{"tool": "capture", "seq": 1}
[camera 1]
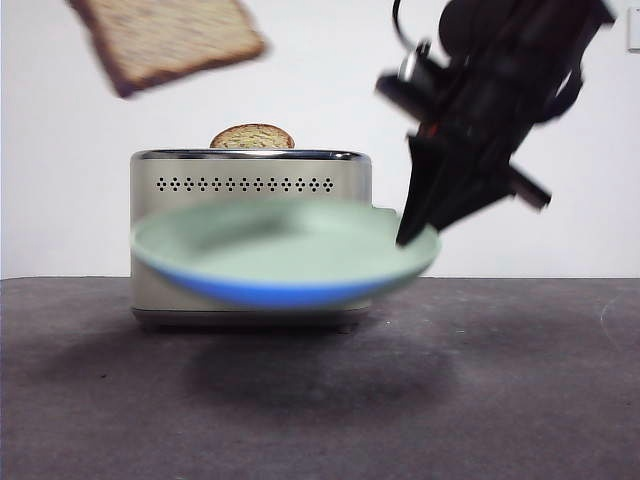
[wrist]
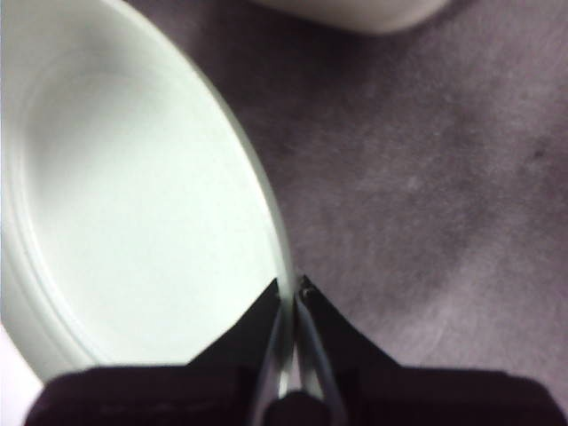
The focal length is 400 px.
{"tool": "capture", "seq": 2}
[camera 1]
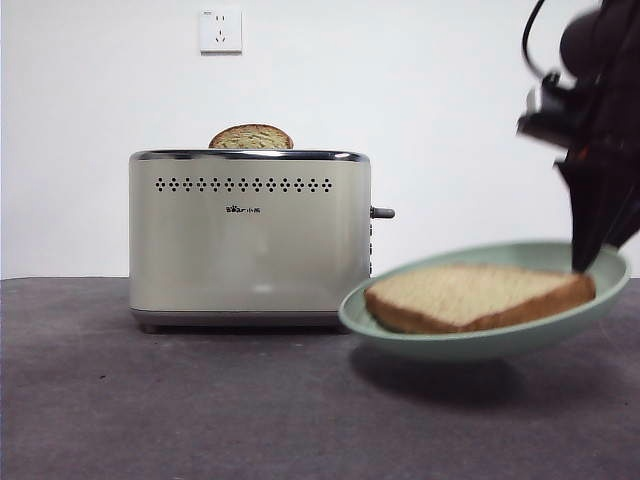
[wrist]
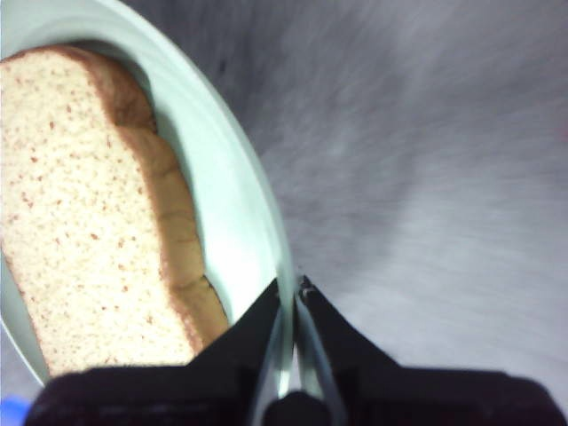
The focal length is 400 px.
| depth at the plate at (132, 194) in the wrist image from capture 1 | 18 centimetres |
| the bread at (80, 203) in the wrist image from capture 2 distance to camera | 19 centimetres |
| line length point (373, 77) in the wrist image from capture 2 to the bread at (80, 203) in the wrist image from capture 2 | 15 centimetres |
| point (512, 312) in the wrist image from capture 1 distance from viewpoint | 19 centimetres |
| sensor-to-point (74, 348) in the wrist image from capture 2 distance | 22 centimetres |
